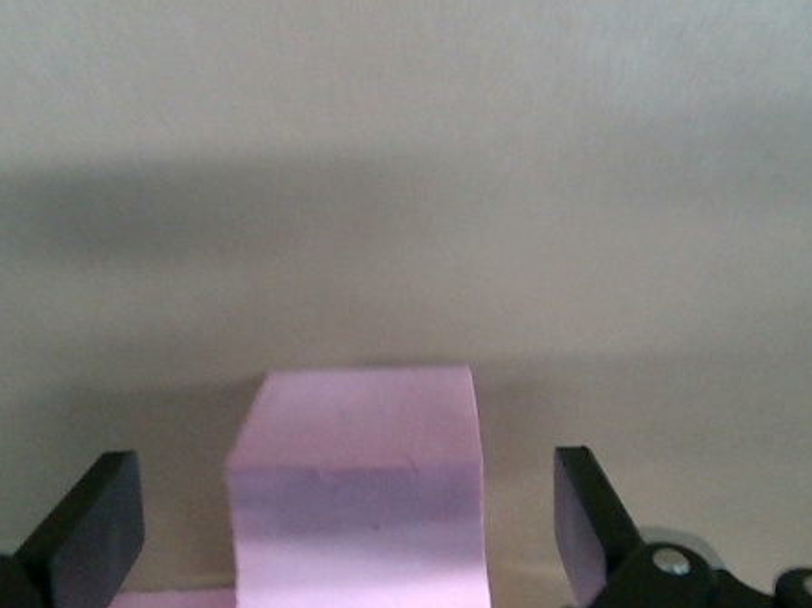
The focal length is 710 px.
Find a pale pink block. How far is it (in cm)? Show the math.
Location: (353, 465)
Edges: (233, 512), (481, 500)
Size in the image = sqrt((481 - 233)**2 + (512 - 500)**2) = 248 px
Physical size ~ 5.8 cm
Distance from the camera = focal length * physical size / size in the image = 710 * 5.8 / 248 = 16.6 cm
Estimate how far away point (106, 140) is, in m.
0.209
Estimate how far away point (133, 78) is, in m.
0.207
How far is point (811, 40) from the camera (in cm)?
20.0
